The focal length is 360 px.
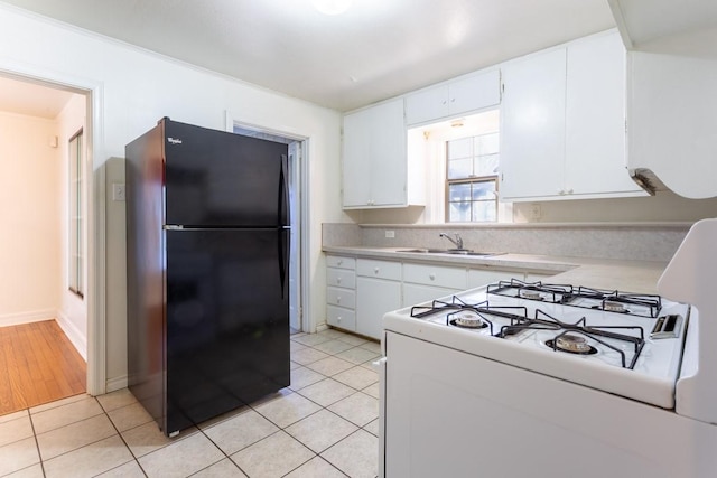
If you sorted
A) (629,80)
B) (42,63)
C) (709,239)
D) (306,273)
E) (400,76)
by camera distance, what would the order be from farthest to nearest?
(306,273)
(400,76)
(42,63)
(629,80)
(709,239)

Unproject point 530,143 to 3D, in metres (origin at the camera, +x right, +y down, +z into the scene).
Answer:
(1.26, -0.70, 2.60)

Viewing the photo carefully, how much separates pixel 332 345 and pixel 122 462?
6.11 feet

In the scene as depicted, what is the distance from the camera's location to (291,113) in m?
3.49

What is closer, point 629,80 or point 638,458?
point 638,458

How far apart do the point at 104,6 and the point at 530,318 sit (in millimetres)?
2702

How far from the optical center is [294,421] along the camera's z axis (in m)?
2.07

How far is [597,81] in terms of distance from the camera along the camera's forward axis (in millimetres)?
2299

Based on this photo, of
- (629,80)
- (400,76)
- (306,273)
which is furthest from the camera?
(306,273)

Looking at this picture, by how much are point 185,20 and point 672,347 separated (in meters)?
2.72

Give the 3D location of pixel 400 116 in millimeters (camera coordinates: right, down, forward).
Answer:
(401, -1165, 3395)

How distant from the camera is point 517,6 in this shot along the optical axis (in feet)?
6.70

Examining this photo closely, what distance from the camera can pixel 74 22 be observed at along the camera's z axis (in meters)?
2.22

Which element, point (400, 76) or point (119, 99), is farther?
point (400, 76)

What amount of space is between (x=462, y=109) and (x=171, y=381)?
2811 millimetres

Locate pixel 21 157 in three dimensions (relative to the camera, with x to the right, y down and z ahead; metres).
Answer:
(-3.68, -0.89, 3.89)

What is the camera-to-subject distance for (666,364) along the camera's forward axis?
0.59m

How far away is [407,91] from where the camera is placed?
334cm

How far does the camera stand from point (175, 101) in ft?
8.93

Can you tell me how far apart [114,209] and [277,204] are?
1.15 meters

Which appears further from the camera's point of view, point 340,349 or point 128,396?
point 340,349

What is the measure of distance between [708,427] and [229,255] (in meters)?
2.05

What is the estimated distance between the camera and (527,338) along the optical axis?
29.6 inches
